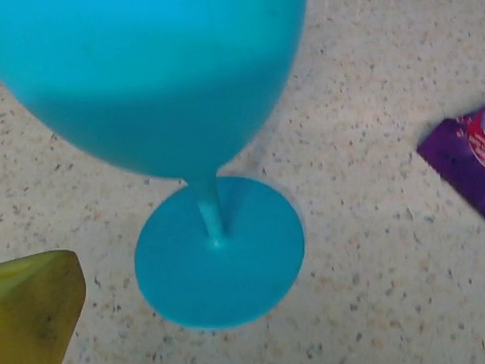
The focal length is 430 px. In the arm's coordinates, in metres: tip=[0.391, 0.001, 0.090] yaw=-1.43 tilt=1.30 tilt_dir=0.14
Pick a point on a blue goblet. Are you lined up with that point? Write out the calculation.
Blue goblet: at (157, 14)
Going straight down, the gripper lands: below the picture
Gap right in the picture: about -0.022 m
Gap up in the picture: about 0.016 m
Picture right, in the arm's axes = (cos(yaw), sin(yaw)) = (cos(-1.43), sin(-1.43)) = (0.140, -0.990)
Picture up, in the arm's axes = (-sin(yaw), cos(yaw)) = (0.990, 0.140)
Move = gap right * picture right + gap up * picture up = -0.022 * (0.140, -0.990) + 0.016 * (0.990, 0.140) = (0.013, 0.024) m
Goal = tip + move = (0.391, 0.001) + (0.013, 0.024) = (0.404, 0.025) m
Distance to move = sqrt(0.013^2 + 0.024^2) = 0.027 m
Lined up (within 0.02 m)? 0.027 >= 0.02, so no
